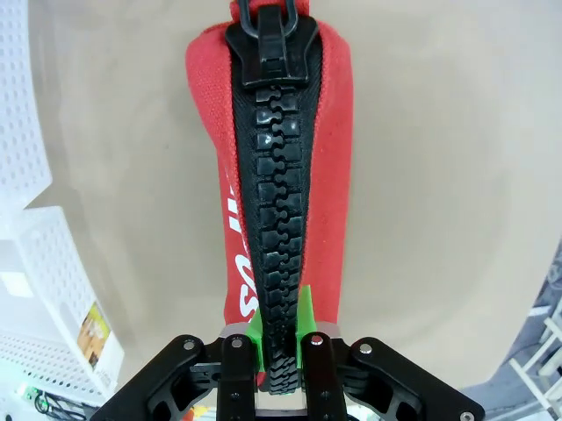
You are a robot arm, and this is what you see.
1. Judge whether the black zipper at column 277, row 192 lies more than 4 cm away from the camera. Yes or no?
yes
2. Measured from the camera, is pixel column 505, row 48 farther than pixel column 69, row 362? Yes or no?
no
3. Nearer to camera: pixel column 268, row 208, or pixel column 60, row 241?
pixel column 268, row 208
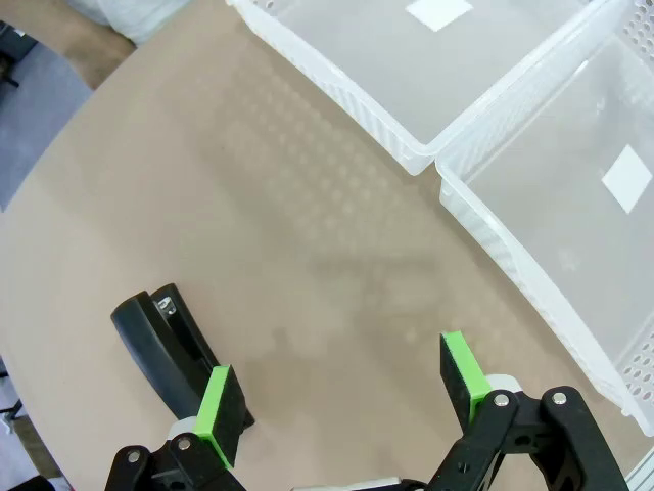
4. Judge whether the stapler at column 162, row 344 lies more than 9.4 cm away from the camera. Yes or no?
yes
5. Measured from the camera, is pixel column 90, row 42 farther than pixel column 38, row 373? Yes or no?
yes
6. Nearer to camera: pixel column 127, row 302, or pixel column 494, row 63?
pixel column 127, row 302
